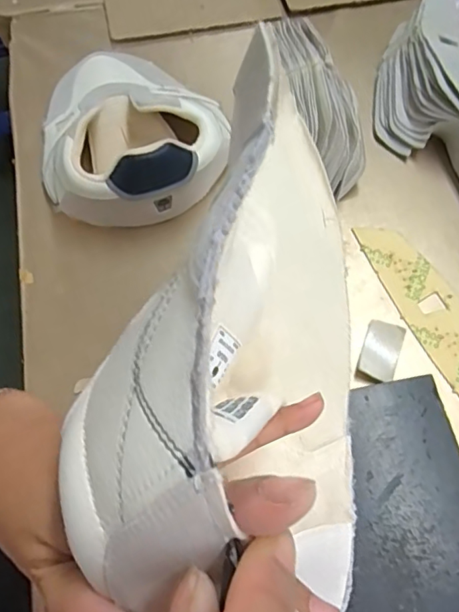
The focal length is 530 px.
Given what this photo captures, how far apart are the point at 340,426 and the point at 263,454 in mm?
44

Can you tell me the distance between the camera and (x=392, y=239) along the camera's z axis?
49.3 cm

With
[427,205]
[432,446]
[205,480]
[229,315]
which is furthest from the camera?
[427,205]

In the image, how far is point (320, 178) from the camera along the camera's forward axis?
0.938 feet

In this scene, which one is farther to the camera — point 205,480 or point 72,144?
point 72,144

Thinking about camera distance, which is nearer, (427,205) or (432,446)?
(432,446)

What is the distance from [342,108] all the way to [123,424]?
440 mm

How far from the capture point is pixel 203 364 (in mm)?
127

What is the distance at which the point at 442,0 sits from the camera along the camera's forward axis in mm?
569

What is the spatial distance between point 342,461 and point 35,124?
1.572 feet

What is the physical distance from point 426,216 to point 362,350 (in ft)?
0.51

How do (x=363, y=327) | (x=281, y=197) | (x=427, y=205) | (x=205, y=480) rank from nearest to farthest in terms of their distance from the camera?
(x=205, y=480) < (x=281, y=197) < (x=363, y=327) < (x=427, y=205)

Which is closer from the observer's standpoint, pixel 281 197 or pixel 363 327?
pixel 281 197

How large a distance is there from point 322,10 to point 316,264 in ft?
1.59

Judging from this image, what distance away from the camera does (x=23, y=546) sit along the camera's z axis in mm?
174

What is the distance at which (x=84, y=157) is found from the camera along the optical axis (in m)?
0.47

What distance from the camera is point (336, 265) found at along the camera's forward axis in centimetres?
29.1

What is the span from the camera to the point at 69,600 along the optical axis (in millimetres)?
155

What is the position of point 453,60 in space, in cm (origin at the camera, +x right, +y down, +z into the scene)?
(21.7, -23.7, 51.6)

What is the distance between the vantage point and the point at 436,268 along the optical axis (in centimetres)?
47.7

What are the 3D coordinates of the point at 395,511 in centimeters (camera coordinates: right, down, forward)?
(11.8, 14.5, 36.5)

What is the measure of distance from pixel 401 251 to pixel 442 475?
0.677ft

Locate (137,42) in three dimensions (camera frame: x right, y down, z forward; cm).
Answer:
(-10.5, -30.3, 62.9)
